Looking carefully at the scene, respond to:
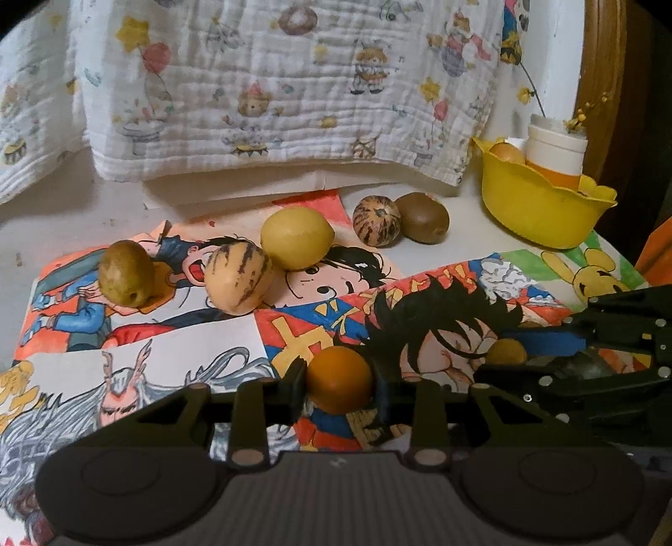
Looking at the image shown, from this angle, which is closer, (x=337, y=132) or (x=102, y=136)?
(x=102, y=136)

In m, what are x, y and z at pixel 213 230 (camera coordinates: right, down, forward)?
(-0.134, -0.065, 0.309)

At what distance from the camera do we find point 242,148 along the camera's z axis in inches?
9.94

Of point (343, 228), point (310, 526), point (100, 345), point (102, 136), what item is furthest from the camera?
point (343, 228)

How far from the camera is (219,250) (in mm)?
213

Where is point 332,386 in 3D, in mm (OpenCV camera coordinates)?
(-3, 43, 135)

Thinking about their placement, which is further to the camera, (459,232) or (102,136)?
(459,232)

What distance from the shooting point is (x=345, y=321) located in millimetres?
230

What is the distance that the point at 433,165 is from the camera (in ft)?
1.157

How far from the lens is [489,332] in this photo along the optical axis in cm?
22.7

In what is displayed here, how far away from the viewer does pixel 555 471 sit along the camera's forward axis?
0.144 ft

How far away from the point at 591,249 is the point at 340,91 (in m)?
0.407

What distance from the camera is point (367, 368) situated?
0.471 feet

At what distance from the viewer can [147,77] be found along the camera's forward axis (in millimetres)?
158

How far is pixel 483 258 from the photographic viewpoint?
0.308 metres

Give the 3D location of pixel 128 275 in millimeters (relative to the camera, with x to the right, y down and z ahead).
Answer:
(-163, -12, 201)

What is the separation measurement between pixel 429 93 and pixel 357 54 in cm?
9.7

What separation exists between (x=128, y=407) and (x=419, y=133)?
1.245 feet

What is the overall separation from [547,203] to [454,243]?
12.5 centimetres

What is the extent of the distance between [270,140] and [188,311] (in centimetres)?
17.2

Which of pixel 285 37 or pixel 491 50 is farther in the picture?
pixel 491 50

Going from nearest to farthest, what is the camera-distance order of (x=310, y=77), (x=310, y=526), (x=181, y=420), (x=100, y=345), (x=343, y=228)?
1. (x=310, y=526)
2. (x=181, y=420)
3. (x=100, y=345)
4. (x=310, y=77)
5. (x=343, y=228)

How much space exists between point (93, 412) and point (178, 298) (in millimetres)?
121
